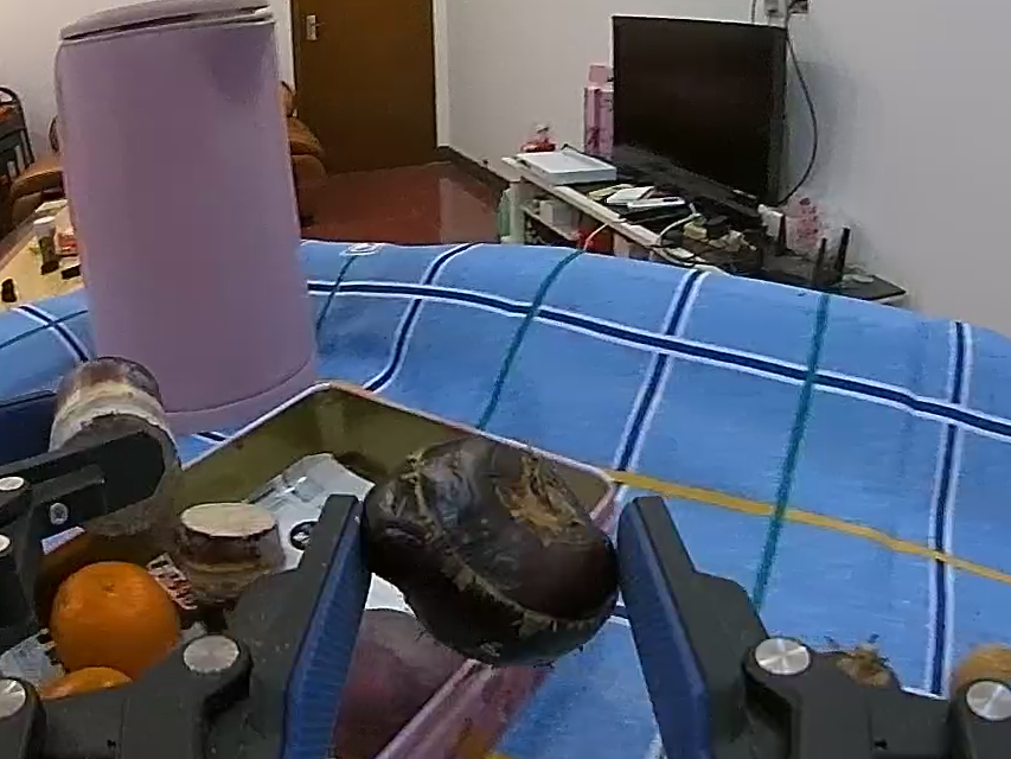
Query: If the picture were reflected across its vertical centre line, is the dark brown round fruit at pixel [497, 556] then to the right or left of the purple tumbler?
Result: left
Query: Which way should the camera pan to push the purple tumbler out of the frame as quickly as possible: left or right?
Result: right
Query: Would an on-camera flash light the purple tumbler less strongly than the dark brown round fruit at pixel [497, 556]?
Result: yes
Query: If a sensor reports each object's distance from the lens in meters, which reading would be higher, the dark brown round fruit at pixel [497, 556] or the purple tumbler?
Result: the purple tumbler
